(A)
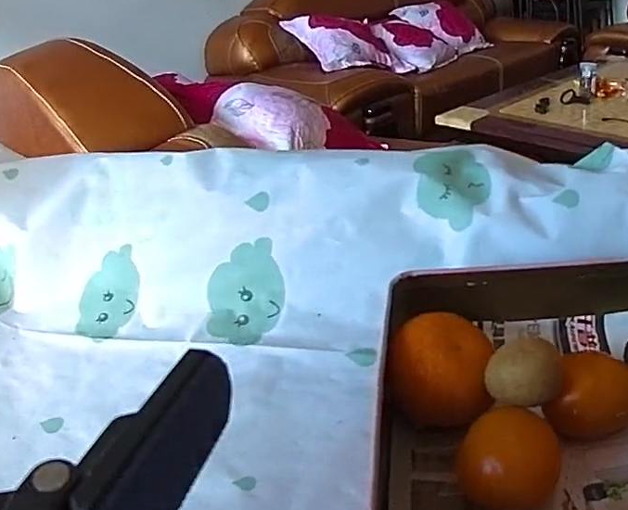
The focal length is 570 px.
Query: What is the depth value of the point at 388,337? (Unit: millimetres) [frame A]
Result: approximately 210 millimetres
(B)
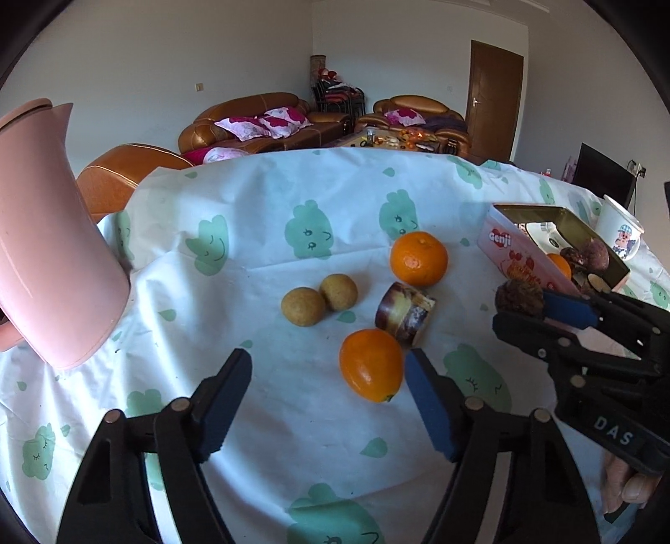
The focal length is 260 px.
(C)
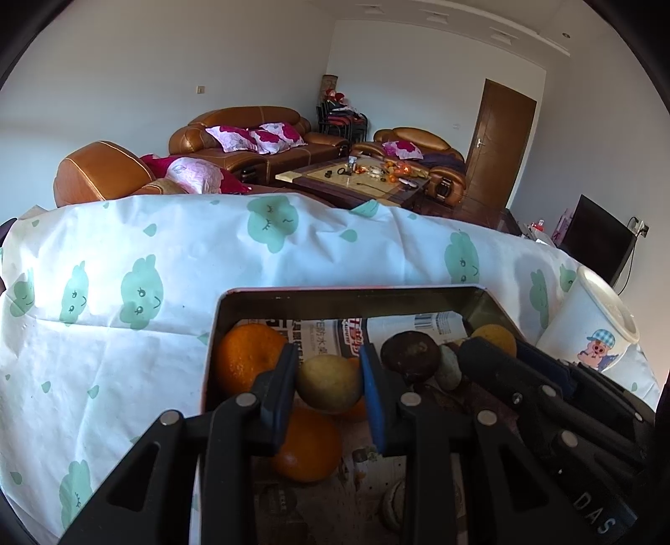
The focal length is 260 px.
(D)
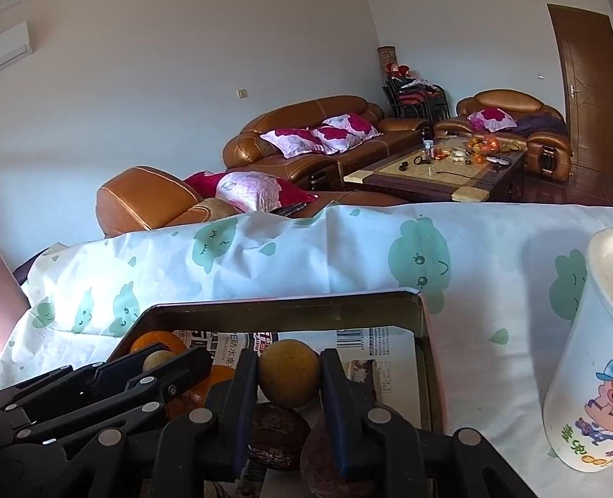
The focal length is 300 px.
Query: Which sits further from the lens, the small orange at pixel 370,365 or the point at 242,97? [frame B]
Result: the point at 242,97
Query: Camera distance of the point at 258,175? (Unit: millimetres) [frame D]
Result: approximately 1434 millimetres
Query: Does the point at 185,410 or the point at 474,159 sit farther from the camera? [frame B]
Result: the point at 474,159
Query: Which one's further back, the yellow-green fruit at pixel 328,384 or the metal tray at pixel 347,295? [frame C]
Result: the metal tray
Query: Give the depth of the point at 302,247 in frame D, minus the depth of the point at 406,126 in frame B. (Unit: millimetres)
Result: -2527 millimetres
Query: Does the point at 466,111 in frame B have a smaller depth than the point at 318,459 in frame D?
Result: no
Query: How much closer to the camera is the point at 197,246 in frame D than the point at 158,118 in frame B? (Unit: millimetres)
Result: 1289 millimetres
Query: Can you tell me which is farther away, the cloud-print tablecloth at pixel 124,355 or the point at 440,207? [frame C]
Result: the point at 440,207
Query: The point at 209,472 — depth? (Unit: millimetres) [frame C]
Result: approximately 46 millimetres
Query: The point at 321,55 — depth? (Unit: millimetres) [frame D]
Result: approximately 3079 millimetres
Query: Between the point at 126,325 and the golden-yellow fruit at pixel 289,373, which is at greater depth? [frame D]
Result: the point at 126,325
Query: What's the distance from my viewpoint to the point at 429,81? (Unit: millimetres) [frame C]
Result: approximately 2767 millimetres
